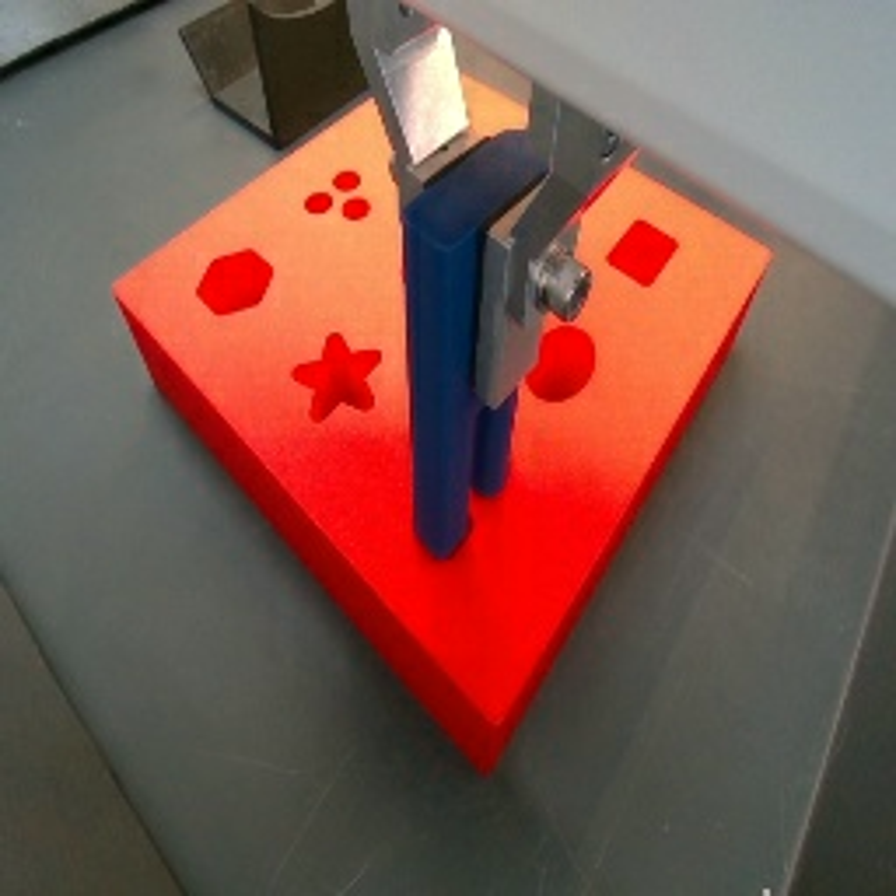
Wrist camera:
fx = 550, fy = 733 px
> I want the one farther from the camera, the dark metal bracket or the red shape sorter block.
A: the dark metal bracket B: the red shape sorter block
A
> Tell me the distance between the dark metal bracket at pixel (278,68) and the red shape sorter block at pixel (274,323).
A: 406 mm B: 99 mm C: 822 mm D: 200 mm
D
